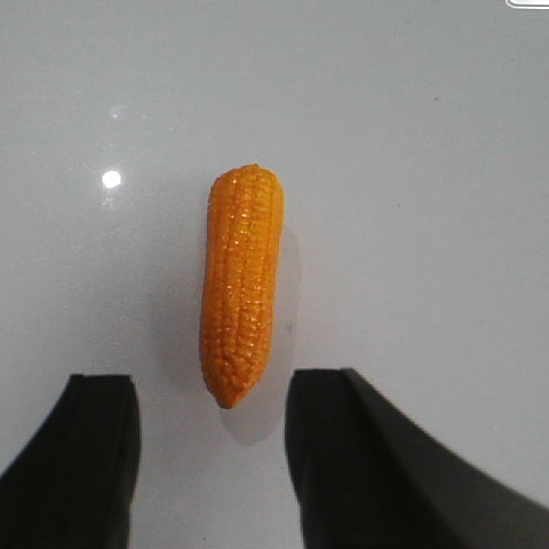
**How long is the corn at <246, 195> at its longest point in inches?**
It's about 5.3 inches long.

**how wide would u say the corn at <246, 195> is
Measure in inches.**
Close to 1.5 inches.

**I'd like the distance from the camera to the corn at <246, 195>. Measure in inches.**
It's roughly 12.3 inches from the lens.

